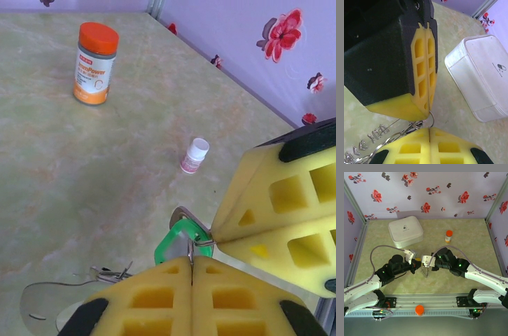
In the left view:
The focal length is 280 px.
What depth does the camera see pixel (64,253) at?
(a) 284 mm
(b) 446 mm
(c) 1104 mm
(d) 702 mm

a

what is distance of the tiny white bottle seen at (193,155) to the camera
(a) 862 mm
(b) 392 mm
(c) 179 mm

b

Tell me the distance between the camera and the orange-capped pill bottle seen at (96,63).
(a) 385 mm
(b) 105 mm
(c) 201 mm

a

